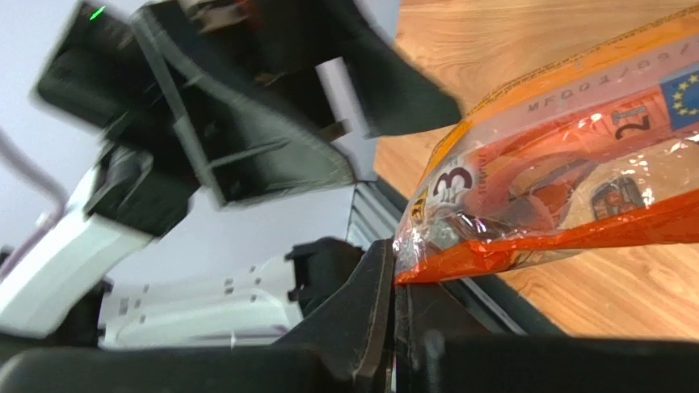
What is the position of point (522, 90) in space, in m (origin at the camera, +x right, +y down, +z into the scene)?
(0.041, -0.025, 0.121)

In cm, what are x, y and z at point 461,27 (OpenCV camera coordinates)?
(12.4, -18.7, 56.4)

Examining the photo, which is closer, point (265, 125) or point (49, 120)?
point (265, 125)

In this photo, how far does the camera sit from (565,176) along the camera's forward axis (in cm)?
10.2

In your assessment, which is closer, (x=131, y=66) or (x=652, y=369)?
(x=652, y=369)

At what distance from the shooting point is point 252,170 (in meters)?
0.257

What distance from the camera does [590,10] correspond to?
368 millimetres

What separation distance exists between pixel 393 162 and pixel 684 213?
0.648 m

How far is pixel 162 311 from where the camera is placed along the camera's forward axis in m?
0.528

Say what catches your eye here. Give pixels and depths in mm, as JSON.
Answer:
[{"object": "bag", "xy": [672, 154], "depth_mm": 92}]

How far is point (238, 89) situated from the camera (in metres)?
0.232

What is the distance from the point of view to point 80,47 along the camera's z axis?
0.978ft

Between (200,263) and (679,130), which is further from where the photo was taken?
(200,263)

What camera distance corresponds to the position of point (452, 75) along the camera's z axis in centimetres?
57.4

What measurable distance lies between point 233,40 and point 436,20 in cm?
40.9

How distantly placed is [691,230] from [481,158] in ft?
0.144

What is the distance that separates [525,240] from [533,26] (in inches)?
15.26

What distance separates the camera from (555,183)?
10.3 centimetres
